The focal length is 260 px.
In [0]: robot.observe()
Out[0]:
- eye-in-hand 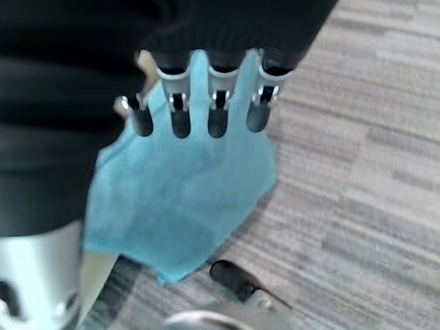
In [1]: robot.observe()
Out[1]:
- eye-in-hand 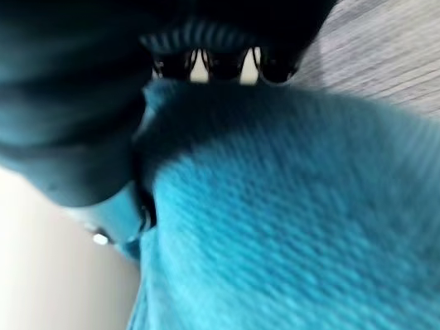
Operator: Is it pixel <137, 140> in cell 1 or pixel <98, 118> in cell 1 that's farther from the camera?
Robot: Between pixel <137, 140> in cell 1 and pixel <98, 118> in cell 1, the object deeper in the scene is pixel <137, 140> in cell 1.
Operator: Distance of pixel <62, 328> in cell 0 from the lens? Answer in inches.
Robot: The estimated depth of pixel <62, 328> in cell 0 from the camera is 4.1 inches.
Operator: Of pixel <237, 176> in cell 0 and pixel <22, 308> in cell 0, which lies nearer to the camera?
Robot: For pixel <237, 176> in cell 0 versus pixel <22, 308> in cell 0, closer to the camera is pixel <22, 308> in cell 0.
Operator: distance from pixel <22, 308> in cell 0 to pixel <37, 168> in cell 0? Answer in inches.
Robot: The Euclidean distance from pixel <22, 308> in cell 0 to pixel <37, 168> in cell 0 measures 2.3 inches.
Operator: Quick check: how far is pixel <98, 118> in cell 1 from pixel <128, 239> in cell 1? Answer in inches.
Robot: The actual distance between pixel <98, 118> in cell 1 and pixel <128, 239> in cell 1 is close to 2.6 inches.
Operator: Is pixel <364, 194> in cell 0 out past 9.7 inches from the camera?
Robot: Yes
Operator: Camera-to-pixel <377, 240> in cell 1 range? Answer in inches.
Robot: Pixel <377, 240> in cell 1 has a depth from the camera of 2.7 inches.
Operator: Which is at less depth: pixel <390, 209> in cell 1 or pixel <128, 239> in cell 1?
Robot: Of pixel <390, 209> in cell 1 and pixel <128, 239> in cell 1, the shallower in depth is pixel <390, 209> in cell 1.
